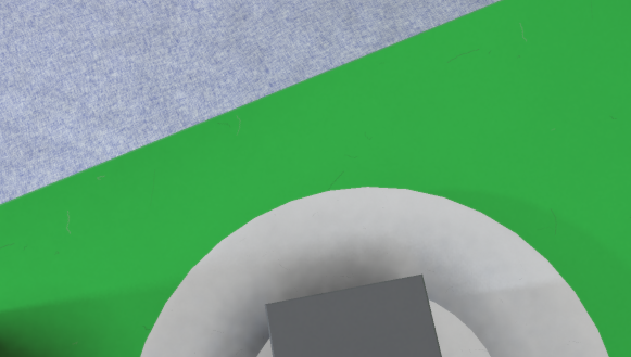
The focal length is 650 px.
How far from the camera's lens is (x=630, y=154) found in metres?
0.34

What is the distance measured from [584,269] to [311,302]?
152mm

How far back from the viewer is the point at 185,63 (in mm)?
1315

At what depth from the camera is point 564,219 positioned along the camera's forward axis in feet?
1.07

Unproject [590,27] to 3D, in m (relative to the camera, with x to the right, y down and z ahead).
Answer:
(0.157, -0.086, 0.367)

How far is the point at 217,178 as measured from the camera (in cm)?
34.3

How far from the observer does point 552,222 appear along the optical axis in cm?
32.7

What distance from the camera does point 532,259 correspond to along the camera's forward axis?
11.88 inches

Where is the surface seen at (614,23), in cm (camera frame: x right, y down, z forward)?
(17.1, -8.9, 36.8)

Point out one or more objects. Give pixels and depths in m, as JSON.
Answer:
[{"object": "plate", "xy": [362, 239], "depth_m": 0.315}]

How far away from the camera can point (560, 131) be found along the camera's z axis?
34.5cm

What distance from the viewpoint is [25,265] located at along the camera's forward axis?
330 mm
